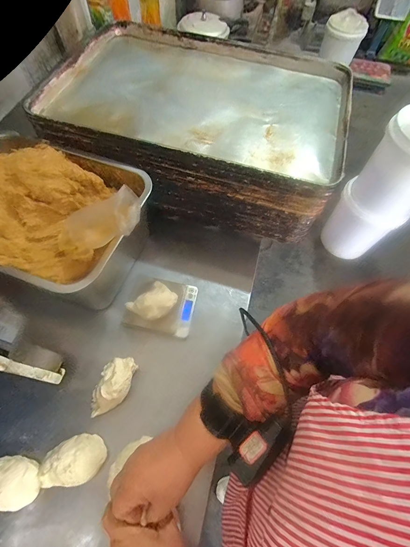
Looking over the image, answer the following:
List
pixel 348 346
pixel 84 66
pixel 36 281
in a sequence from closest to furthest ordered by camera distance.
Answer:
pixel 348 346 → pixel 36 281 → pixel 84 66

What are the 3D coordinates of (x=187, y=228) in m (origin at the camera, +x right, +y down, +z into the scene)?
(-0.042, -0.106, 0.651)

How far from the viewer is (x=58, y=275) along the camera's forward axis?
41.3 cm

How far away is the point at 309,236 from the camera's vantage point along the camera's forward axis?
1517mm

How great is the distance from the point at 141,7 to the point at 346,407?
1.188m

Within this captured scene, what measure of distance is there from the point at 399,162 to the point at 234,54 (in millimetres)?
817

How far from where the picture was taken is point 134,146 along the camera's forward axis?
0.491 meters

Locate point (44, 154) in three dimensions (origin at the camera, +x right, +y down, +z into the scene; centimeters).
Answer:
(-27.8, -20.6, 47.6)

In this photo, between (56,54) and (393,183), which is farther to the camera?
(393,183)

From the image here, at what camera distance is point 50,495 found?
0.392 metres

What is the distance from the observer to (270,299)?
56.56 inches

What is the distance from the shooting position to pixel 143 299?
18.60 inches

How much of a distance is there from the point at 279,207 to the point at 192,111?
0.891 ft

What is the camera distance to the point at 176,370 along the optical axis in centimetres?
48.5

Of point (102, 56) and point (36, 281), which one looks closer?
point (36, 281)

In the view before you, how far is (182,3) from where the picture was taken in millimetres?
1707

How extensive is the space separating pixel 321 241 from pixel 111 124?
4.277ft

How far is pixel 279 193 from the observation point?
48.7 cm

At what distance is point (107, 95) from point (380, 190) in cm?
116.2

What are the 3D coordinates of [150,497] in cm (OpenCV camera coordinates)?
(-5.9, 24.3, 29.8)

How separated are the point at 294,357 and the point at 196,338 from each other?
25.5 cm

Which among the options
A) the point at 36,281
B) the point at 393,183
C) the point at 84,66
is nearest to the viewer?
the point at 36,281

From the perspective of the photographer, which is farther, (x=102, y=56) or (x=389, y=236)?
(x=389, y=236)
